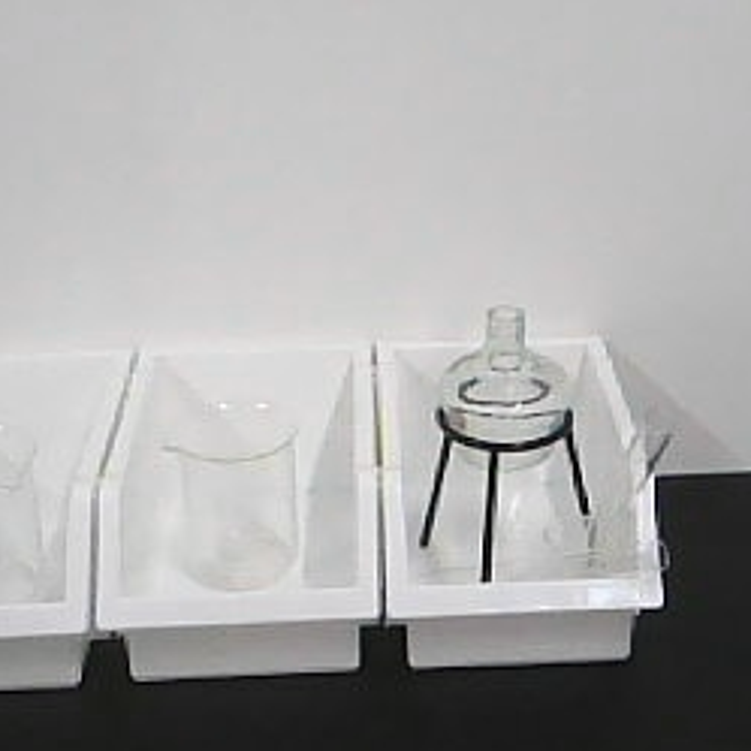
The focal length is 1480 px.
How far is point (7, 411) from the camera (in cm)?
98.5
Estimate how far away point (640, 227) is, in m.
0.985
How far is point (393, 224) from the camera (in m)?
0.973
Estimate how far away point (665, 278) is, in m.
0.997
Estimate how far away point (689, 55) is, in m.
0.939
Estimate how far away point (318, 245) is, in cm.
97.2
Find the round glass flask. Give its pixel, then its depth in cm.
(490, 393), 88.8 cm
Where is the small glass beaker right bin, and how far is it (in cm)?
(625, 499), 83.8 cm
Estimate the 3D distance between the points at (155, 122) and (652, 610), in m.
0.428
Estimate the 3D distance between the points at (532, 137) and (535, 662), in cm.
33.4
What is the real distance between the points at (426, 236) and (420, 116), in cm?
8.2
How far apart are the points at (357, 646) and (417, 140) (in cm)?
32.4
